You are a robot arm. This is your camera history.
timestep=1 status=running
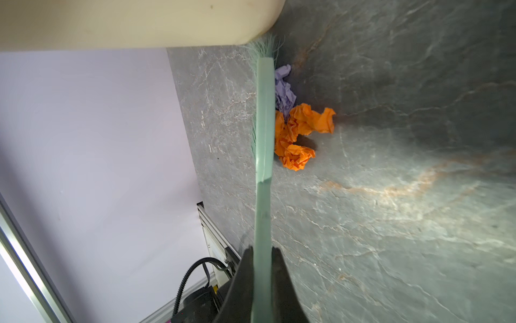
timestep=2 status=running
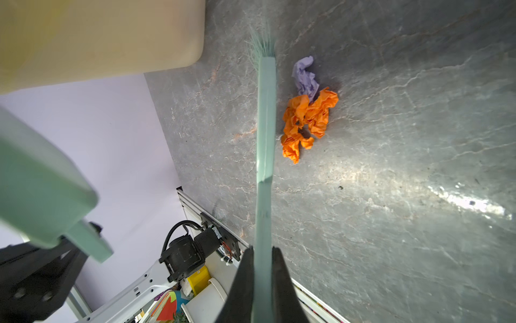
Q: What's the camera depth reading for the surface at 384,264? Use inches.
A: Approximately 7.4 in
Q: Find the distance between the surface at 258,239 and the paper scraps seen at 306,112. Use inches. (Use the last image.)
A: Approximately 5.3 in
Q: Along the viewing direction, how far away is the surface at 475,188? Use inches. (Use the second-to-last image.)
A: Approximately 3.4 in
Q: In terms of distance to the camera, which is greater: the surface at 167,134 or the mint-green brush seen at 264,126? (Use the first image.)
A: The surface at 167,134
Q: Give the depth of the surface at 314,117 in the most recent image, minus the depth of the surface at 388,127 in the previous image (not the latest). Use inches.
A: 2.8 in
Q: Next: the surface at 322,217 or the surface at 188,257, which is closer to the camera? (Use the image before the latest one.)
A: The surface at 322,217
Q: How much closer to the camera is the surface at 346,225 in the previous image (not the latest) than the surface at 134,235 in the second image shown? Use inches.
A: 20.9 in
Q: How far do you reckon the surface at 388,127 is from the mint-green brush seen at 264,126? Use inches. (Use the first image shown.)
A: Approximately 3.0 in
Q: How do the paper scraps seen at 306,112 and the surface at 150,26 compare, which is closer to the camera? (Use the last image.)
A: The paper scraps seen at 306,112
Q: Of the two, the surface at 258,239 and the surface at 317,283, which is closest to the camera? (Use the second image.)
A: The surface at 258,239
